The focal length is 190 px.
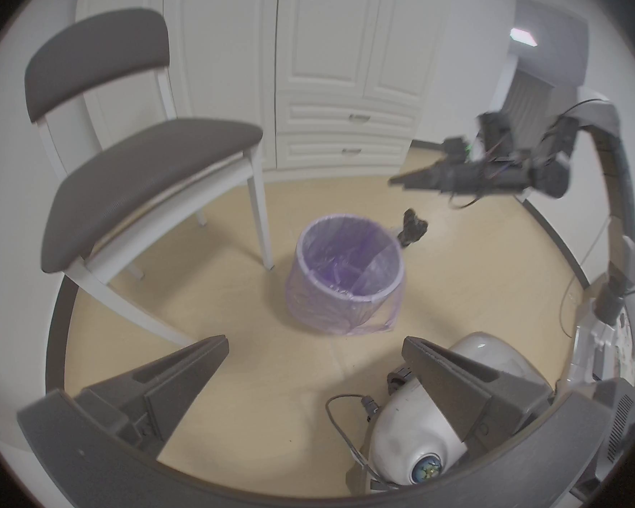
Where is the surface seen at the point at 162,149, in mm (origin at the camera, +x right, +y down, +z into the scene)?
(-241, -160, 211)

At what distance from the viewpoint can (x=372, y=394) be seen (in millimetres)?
409

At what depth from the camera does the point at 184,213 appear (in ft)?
0.78

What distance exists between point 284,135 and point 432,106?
5.112ft

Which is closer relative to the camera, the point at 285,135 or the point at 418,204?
the point at 285,135

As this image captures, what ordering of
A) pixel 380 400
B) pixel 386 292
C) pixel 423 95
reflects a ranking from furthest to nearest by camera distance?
pixel 423 95 → pixel 380 400 → pixel 386 292

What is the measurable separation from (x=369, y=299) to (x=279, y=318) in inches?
11.69

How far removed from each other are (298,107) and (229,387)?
99.7 cm

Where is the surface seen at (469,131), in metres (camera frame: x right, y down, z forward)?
(1.824, -1.434, 1.578)

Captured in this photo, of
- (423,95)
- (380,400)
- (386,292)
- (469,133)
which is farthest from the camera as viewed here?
(469,133)

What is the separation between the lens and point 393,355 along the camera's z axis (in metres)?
0.48

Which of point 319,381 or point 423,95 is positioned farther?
point 423,95

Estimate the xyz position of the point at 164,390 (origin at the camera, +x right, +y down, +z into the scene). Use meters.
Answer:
(-0.052, 0.047, 0.043)

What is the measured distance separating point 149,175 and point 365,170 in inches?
42.45

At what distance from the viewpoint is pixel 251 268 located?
602mm

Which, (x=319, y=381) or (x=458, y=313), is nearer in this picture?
(x=319, y=381)

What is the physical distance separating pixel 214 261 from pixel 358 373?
1.885 feet

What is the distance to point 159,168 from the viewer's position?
17.6 cm

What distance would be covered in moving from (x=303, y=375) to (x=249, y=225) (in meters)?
0.58

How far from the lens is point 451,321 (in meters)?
0.55

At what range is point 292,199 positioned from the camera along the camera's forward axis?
0.85 metres

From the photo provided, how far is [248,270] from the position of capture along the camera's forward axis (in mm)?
597

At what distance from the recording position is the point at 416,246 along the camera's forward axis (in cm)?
74.6
